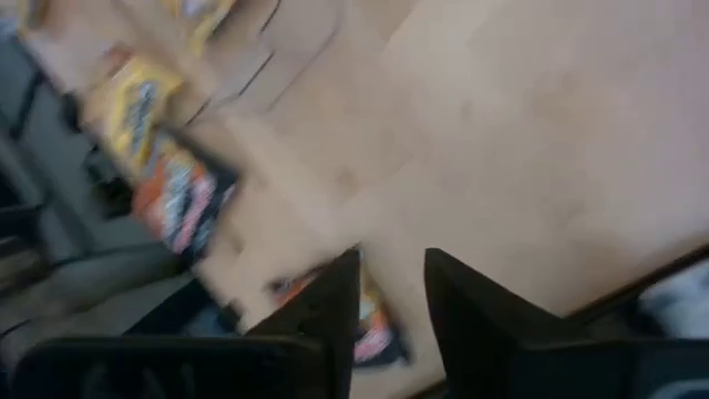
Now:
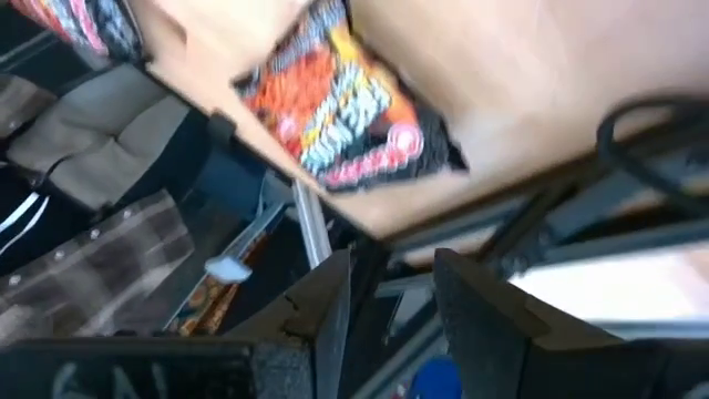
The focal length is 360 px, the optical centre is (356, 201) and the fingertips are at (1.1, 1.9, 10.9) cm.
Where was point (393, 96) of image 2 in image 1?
[376, 311]
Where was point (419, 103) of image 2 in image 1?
[389, 317]
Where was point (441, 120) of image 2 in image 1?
[399, 329]
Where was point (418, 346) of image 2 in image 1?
out of view
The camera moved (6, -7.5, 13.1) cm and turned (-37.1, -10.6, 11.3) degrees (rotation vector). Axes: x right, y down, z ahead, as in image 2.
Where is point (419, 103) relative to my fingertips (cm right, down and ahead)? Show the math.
Match in image 1: (389, 317)
Lens distortion: small
With the camera's turn undone = (389, 317) rotated by (37.1, 10.6, -11.3) degrees = (460, 59)
Parallax in y = 59 − 103 = -44 px
Pixels from centre = 59 − 201 = -142 px
Depth = (focal length × move down − pixels from centre × move ahead) ÷ parallax = (360 × (-7.5) − (-142) × 13.1) ÷ (-44) = (-2700 − (-1860.2)) ÷ (-44) = -839.8 ÷ (-44) = 19.1 cm
Right of the camera = (x − centre x) × depth ÷ focal length = (419 − 356) × 19.1 ÷ 360 = 3.3 cm
Down from the camera = (y − centre y) × depth ÷ focal length = (103 − 201) × 19.1 ÷ 360 = -5.2 cm
From the fingertips = (right, down, depth) − fingertips = (3.3, -5.2, 19.1) − (1.1, 1.9, 10.9) = (2.2, -7.1, 8.2) cm
Between the fingers? no
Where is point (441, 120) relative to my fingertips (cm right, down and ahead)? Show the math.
Match in image 1: (399, 329)
Lens distortion: small
With the camera's turn undone = (399, 329) rotated by (37.1, 10.6, -11.3) degrees = (472, 70)
Parallax in y = 70 − 120 = -50 px
Pixels from centre = 70 − 201 = -131 px
Depth = (focal length × move down − pixels from centre × move ahead) ÷ parallax = (360 × (-7.5) − (-131) × 13.1) ÷ (-50) = (-2700 − (-1716.1)) ÷ (-50) = -983.9 ÷ (-50) = 19.7 cm
Right of the camera = (x − centre x) × depth ÷ focal length = (441 − 356) × 19.7 ÷ 360 = 4.7 cm
Down from the camera = (y − centre y) × depth ÷ focal length = (120 − 201) × 19.7 ÷ 360 = -4.4 cm
From the fingertips = (right, down, depth) − fingertips = (4.7, -4.4, 19.7) − (1.1, 1.9, 10.9) = (3.6, -6.3, 8.8) cm
Between the fingers? no
